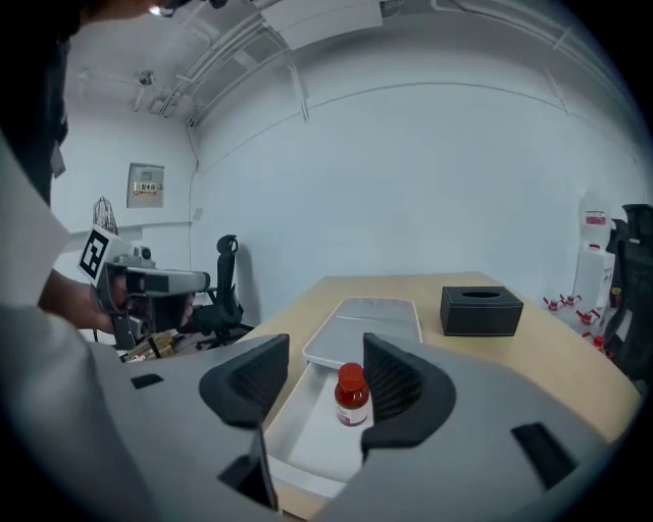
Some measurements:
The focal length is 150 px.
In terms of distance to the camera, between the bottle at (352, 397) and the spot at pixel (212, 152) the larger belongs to the spot at pixel (212, 152).
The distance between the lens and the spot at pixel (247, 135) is 122.4 cm.
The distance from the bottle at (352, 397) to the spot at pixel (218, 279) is 131.5 cm.
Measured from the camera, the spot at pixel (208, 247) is 168.9 cm away.
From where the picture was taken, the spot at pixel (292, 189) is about 113.4 cm away.
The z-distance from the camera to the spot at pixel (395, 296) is 62.0 cm.
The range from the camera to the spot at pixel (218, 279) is 110.7 cm.
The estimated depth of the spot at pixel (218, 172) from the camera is 145.2 cm.
